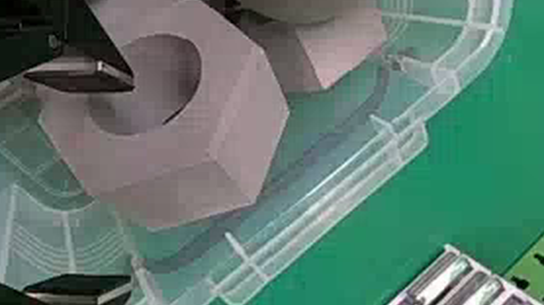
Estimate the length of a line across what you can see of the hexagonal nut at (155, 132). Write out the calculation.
Physical span ≈ 8.6 cm
Edges: (113, 204), (222, 19)
Span in pixels = sqrt((222 - 113)^2 + (204 - 19)^2) = 215 px
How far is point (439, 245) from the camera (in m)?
0.507
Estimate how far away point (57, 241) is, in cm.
22.8
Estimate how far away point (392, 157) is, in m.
0.216
